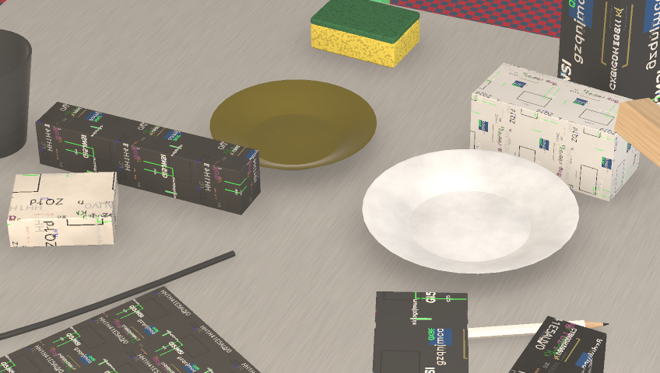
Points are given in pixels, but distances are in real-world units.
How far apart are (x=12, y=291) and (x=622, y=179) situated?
528mm

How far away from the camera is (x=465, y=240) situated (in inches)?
62.76

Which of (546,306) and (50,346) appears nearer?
(50,346)

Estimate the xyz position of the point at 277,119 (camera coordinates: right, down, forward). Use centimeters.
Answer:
(-4.8, -6.2, 175.3)

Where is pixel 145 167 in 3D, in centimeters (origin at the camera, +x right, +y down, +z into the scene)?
(-15.9, -1.6, 165.1)

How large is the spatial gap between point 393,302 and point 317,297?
0.551 feet

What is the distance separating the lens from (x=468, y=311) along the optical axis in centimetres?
152.3

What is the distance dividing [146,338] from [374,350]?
189 millimetres

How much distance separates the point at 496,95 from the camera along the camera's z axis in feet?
5.446

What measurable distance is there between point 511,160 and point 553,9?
85.63 inches

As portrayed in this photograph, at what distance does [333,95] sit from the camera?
5.780 feet

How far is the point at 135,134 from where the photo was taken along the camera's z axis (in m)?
1.658

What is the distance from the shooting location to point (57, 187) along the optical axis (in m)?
1.622

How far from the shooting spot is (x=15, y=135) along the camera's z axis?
1707 mm

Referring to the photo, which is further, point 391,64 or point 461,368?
point 391,64

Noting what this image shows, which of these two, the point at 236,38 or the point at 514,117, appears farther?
the point at 236,38

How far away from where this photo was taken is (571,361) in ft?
4.415
